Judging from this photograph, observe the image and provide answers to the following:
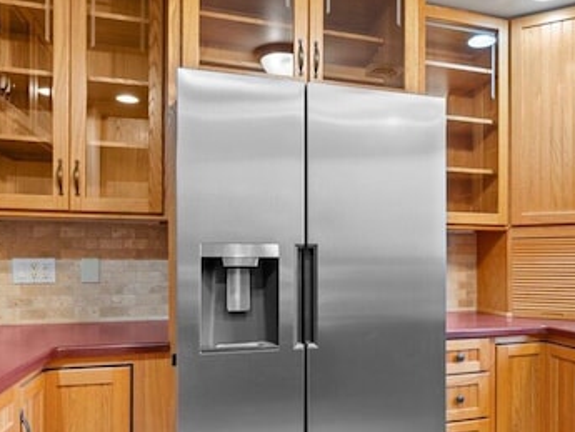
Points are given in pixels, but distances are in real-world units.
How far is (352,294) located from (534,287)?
1220 millimetres

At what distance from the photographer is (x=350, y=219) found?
1.76m

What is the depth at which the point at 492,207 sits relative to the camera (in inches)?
98.7

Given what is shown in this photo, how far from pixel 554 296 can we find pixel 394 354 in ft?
3.66

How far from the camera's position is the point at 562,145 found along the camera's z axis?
237cm

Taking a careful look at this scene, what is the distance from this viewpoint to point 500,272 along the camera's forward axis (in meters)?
2.56

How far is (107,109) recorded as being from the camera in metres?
2.26

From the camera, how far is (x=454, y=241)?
278 centimetres

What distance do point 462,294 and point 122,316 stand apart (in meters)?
1.71

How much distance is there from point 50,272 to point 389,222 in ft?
4.99

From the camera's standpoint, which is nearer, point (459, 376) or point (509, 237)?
point (459, 376)

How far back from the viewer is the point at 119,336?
6.66ft

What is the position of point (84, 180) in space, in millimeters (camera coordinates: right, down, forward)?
(-773, -128, 2187)

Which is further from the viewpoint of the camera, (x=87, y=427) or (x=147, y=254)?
(x=147, y=254)

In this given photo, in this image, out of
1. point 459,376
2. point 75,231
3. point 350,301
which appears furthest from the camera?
point 75,231

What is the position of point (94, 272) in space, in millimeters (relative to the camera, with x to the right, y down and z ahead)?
(-835, 257, 2443)

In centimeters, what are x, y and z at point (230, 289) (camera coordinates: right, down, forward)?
(-17, 24, 170)

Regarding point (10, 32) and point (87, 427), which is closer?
point (87, 427)

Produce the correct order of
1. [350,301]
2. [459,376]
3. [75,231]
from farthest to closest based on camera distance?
[75,231], [459,376], [350,301]

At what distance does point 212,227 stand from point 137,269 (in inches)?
37.0

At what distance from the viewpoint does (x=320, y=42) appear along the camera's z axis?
2.06 metres

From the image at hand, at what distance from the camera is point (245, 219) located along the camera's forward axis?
1687 millimetres

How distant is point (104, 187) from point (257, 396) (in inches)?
42.3
